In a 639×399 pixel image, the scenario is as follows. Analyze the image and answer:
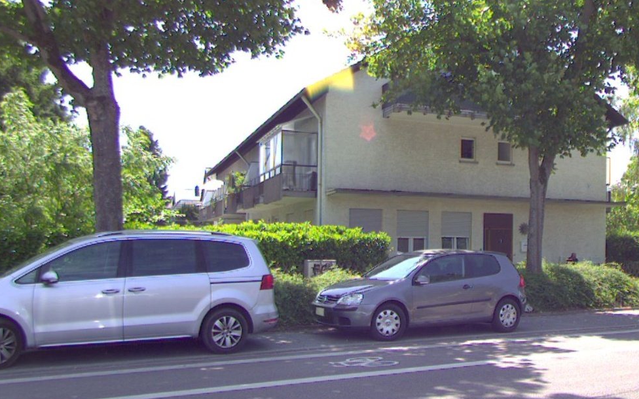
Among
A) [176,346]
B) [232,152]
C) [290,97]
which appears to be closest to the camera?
[176,346]

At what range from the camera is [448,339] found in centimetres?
1003

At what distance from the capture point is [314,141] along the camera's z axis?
22.8 metres

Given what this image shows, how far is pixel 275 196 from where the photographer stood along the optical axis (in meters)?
25.6

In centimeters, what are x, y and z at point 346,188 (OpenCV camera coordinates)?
(92, -36, 2140)

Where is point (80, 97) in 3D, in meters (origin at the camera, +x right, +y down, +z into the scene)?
(-4.20, -1.72, 12.07)

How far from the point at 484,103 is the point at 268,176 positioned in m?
11.1

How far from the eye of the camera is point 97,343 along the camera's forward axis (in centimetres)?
978

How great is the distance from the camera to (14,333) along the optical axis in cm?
854

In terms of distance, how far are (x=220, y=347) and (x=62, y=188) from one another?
866cm

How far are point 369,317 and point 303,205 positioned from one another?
1460 centimetres

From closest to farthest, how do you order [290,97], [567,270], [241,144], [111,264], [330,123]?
[111,264] → [567,270] → [330,123] → [290,97] → [241,144]

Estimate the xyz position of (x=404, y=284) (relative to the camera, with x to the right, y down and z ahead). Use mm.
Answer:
(1453, 1380, 10743)

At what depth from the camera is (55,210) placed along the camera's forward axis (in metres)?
16.5

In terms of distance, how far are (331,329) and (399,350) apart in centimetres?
232

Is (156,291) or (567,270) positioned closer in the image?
(156,291)

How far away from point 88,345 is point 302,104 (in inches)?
650

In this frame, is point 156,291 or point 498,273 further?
point 498,273

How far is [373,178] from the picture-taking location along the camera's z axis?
75.1ft

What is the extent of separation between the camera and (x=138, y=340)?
33.3 ft

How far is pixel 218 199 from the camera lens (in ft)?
123

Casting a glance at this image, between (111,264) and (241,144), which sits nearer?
(111,264)

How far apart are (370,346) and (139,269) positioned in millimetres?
3437
